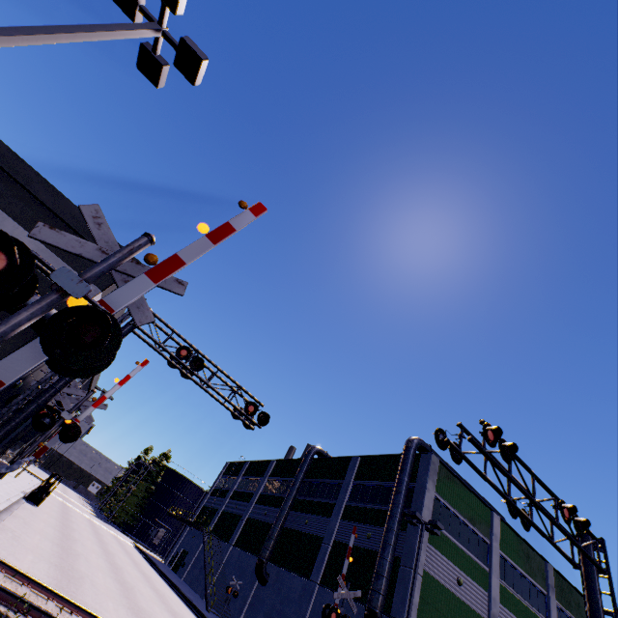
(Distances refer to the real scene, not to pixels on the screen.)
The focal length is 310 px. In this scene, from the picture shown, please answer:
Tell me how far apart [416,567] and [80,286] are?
22.6 metres

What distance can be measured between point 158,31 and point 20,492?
100 ft

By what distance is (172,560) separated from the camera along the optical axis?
139ft

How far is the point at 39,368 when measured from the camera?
1684cm

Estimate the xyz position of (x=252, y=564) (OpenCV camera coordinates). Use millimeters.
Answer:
(-5453, 24655, 29828)

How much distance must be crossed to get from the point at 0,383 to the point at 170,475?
7450 centimetres

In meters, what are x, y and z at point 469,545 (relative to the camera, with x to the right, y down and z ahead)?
(11.76, 17.27, 22.61)

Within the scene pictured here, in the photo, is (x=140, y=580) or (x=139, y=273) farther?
(x=140, y=580)

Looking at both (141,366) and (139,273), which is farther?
(141,366)

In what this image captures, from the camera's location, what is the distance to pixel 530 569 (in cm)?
2541

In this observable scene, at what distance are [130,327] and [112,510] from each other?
206 ft

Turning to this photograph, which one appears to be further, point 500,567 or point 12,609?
point 500,567

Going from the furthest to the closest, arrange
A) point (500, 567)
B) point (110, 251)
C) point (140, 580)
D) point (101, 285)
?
point (500, 567), point (140, 580), point (101, 285), point (110, 251)

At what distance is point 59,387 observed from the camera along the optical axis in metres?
11.5

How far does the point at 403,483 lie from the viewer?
72.4ft

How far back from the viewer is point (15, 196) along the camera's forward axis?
14266 millimetres

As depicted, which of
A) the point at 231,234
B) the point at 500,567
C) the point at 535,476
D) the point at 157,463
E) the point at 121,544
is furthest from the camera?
the point at 157,463

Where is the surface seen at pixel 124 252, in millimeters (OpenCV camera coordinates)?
(-2581, -788, 4312)

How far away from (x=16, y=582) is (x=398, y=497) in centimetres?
1999

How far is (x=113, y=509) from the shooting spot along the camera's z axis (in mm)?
55438

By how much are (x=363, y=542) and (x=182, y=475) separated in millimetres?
54904

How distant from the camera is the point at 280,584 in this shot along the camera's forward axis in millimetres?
25500

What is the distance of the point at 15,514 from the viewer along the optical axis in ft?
56.5
